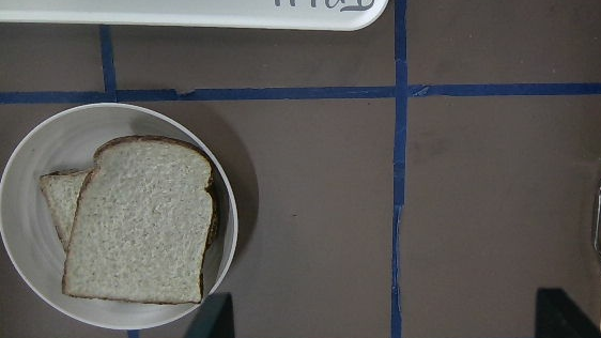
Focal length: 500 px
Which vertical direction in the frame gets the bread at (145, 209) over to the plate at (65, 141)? up
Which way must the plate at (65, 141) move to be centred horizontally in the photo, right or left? right
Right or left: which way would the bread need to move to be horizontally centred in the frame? right
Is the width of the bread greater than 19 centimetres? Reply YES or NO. NO
